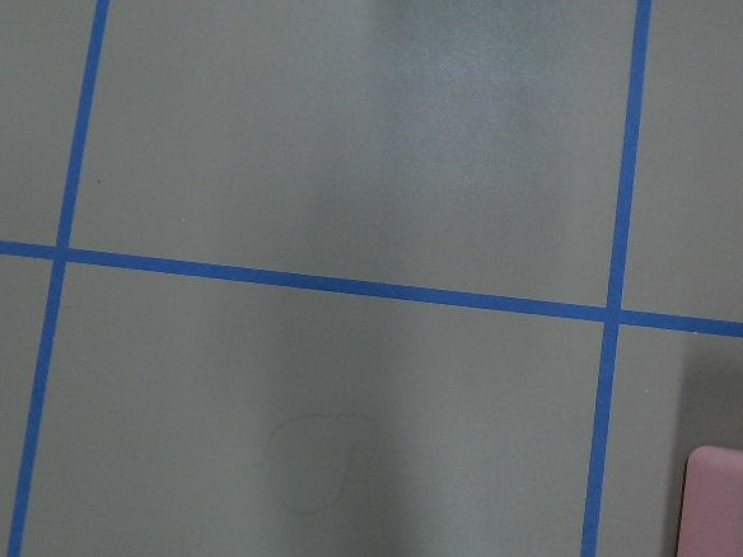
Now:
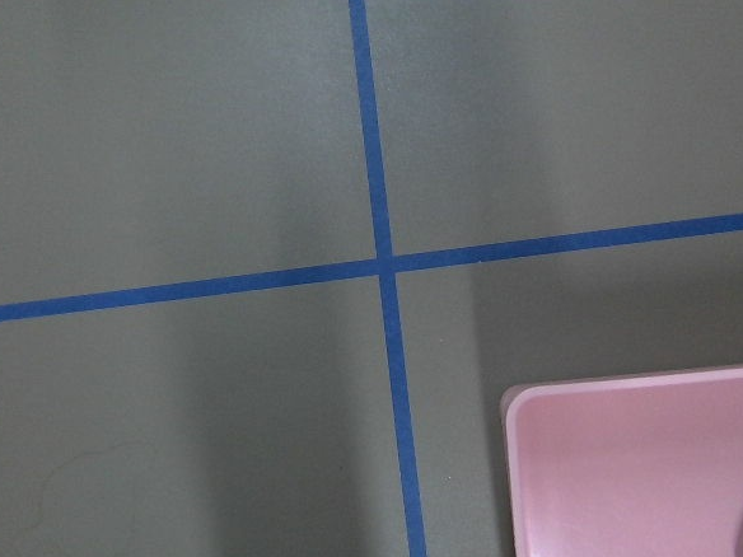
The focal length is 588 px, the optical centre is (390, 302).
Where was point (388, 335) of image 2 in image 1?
[601, 376]
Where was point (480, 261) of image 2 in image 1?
[697, 331]
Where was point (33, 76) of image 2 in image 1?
[338, 81]
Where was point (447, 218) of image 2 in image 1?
[676, 287]
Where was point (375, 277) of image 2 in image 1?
[601, 323]
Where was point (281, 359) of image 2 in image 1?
[503, 374]
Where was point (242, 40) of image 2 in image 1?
[528, 92]
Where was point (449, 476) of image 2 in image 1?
[628, 509]
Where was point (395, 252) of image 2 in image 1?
[622, 306]
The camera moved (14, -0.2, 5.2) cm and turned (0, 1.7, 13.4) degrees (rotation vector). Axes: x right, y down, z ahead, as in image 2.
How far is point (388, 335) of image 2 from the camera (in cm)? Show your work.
In image 1: (601, 376)
Lens distortion: small
With the camera's turn undone = (601, 376) rotated by (0, -1.7, -13.4) degrees = (593, 327)
Disparity in x = 593 - 388 = 205 px
Pixels from centre = 593 - 390 = 203 px
Depth = (focal length × move right - pixels from centre × move ahead) / disparity = (588 × 14 - 203 × 5.2) / 205 = (8232 - 1055.6) / 205 = 7176.4 / 205 = 35.0 cm
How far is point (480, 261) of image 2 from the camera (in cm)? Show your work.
In image 1: (697, 331)
Lens distortion: small
With the camera's turn undone = (697, 331) rotated by (0, -1.7, -13.4) degrees = (674, 262)
Disparity in x = 674 - 480 = 194 px
Pixels from centre = 674 - 390 = 284 px
Depth = (focal length × move right - pixels from centre × move ahead) / disparity = (588 × 14 - 284 × 5.2) / 194 = (8232 - 1476.8) / 194 = 6755.2 / 194 = 34.8 cm
